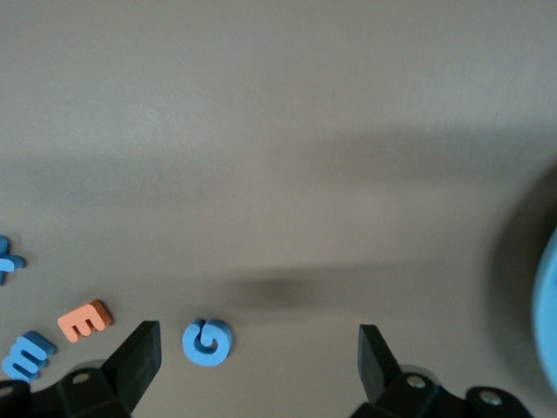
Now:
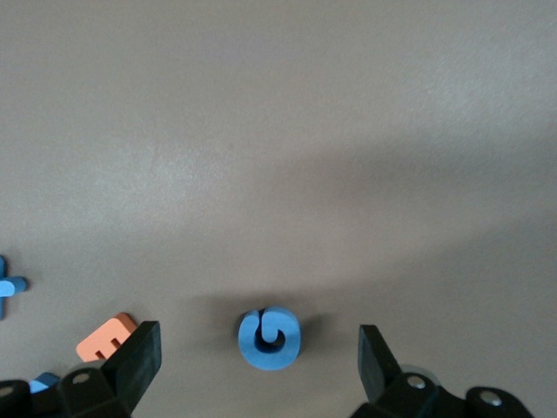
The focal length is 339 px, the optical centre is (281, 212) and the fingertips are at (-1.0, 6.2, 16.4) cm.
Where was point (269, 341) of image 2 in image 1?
[205, 345]
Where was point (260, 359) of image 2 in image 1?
[197, 356]
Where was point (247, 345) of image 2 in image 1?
[188, 344]
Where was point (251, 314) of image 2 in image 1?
[195, 323]
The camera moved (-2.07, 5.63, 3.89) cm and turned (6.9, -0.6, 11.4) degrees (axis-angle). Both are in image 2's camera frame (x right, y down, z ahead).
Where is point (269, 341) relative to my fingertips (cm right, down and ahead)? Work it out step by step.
In image 1: (205, 345)
Lens distortion: small
Without the rotation = (205, 345) rotated by (-6.9, 0.6, -11.4) degrees = (238, 407)
Shift in y = 407 - 341 = 66 px
Pixels from centre = 407 - 212 = 195 px
Depth = (focal length * move down - pixels from centre * move ahead) / shift = (339 * 5.63 - 195 * 3.89) / 66 = (1908.57 - 758.55) / 66 = 1150.02 / 66 = 17.4 cm
Right of the camera = (x - centre x) * depth / focal length = (269 - 281) * 17.4 / 339 = -0.6 cm
Down from the camera = (y - centre y) * depth / focal length = (341 - 212) * 17.4 / 339 = 6.6 cm
From the fingertips = (right, down, depth) - fingertips = (-0.6, 6.6, 17.4) - (-1.0, 6.2, 16.4) = (0.4, 0.4, 1.0) cm
Between the fingers? maybe
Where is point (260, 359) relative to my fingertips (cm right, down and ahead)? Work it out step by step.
In image 1: (197, 356)
Lens distortion: small
Without the rotation = (197, 356) rotated by (-6.9, 0.6, -11.4) degrees = (232, 421)
Shift in y = 421 - 359 = 62 px
Pixels from centre = 421 - 212 = 209 px
Depth = (focal length * move down - pixels from centre * move ahead) / shift = (339 * 5.63 - 209 * 3.89) / 62 = (1908.57 - 813.01) / 62 = 1095.56 / 62 = 17.7 cm
Right of the camera = (x - centre x) * depth / focal length = (260 - 281) * 17.7 / 339 = -1.1 cm
Down from the camera = (y - centre y) * depth / focal length = (359 - 212) * 17.7 / 339 = 7.7 cm
From the fingertips = (right, down, depth) - fingertips = (-1.1, 7.7, 17.7) - (-1.0, 6.2, 16.4) = (-0.1, 1.5, 1.3) cm
Between the fingers? maybe
